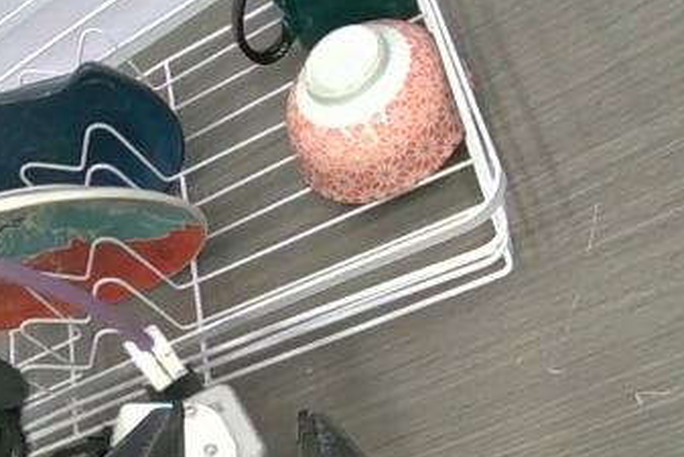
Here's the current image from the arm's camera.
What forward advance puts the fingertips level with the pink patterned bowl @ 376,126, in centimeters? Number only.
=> 28.5
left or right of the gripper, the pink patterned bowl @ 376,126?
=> right
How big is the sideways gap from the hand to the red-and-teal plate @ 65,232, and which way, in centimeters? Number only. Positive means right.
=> -10.6
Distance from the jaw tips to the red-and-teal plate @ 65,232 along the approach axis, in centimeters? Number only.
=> 26.1
